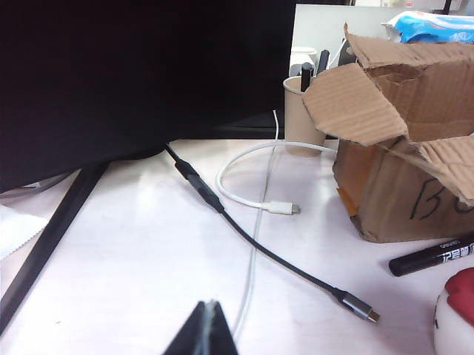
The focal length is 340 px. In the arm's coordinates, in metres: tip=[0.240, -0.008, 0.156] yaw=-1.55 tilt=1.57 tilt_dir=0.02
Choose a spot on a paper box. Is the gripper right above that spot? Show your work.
Paper box: at (428, 123)
Spot straight below the gripper: below the picture
Error right in the picture ≈ 0.199 m
Error up in the picture ≈ 0.271 m
Picture right, in the arm's axes = (cos(yaw), sin(yaw)) = (cos(-1.55), sin(-1.55)) = (0.021, -1.000)
Picture up, in the arm's axes = (-sin(yaw), cos(yaw)) = (1.000, 0.021)
Move = error right × picture right + error up × picture up = 0.199 × (0.021, -1.000) + 0.271 × (1.000, 0.021) = (0.275, -0.193) m
Target = tip + move = (0.240, -0.008) + (0.275, -0.193) = (0.515, -0.201) m
Length of the move = √(0.275² + (-0.193)²) = 0.336 m
Lined up (within 0.02 m)? 0.336 ≥ 0.02, so no
